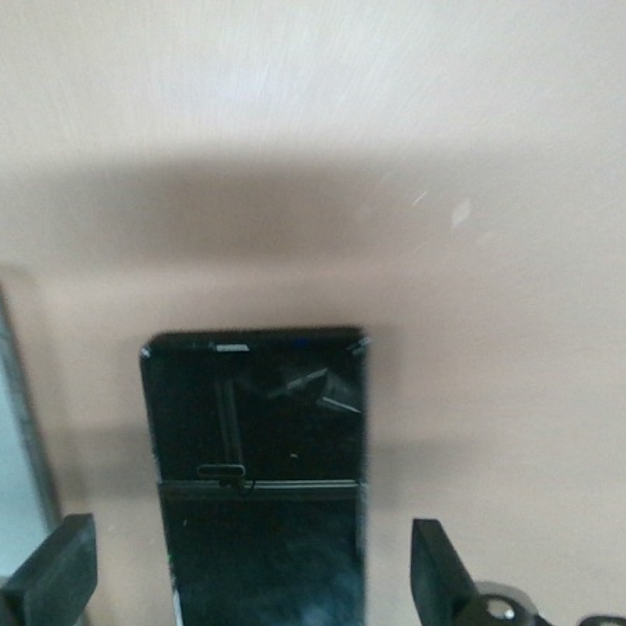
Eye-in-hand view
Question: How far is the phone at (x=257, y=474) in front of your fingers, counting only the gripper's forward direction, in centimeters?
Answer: Around 1.1 centimeters.

